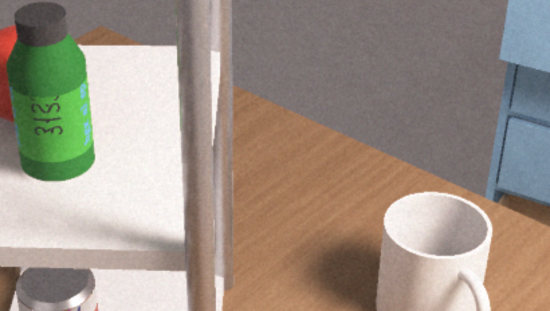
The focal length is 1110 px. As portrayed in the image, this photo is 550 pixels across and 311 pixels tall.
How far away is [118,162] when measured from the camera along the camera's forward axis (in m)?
0.696

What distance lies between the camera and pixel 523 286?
0.957 meters

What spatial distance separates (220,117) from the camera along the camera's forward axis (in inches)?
33.09

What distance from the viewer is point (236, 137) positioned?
1129 mm

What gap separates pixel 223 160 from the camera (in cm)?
86.4

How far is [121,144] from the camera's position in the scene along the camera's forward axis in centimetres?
71.2

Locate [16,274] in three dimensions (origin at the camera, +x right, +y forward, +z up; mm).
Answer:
(-221, 938, -102)

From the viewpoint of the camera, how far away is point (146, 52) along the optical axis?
0.806 meters

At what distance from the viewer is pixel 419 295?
0.873 m
